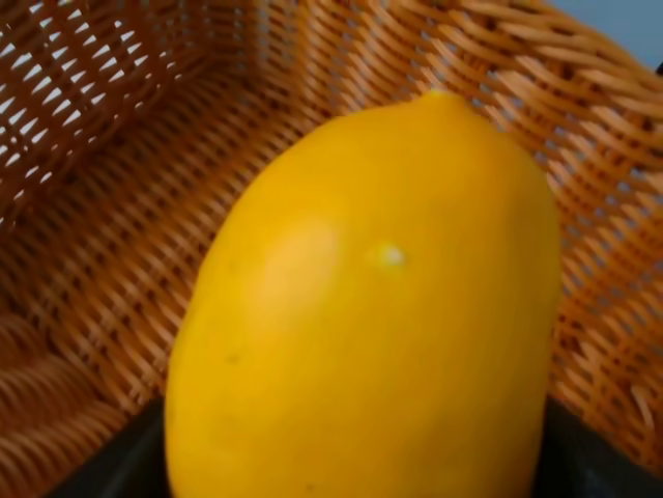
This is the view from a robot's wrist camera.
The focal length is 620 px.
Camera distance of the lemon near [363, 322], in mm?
76 mm

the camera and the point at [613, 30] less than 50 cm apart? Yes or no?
Yes

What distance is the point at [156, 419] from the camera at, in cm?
10.5 cm

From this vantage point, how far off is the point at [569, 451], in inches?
3.9 in

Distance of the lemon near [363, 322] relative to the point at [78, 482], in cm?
4.6 cm

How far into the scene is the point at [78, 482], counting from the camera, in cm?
8.7 cm

